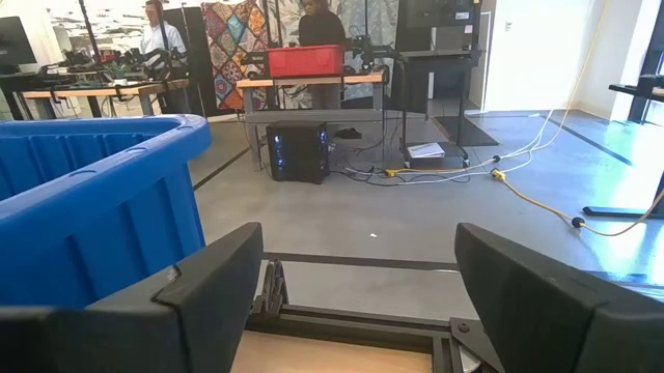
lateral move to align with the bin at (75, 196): 0.109 metres to the left
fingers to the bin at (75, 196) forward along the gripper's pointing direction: 0.022 metres
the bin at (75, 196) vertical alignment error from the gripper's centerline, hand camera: 0.007 metres up
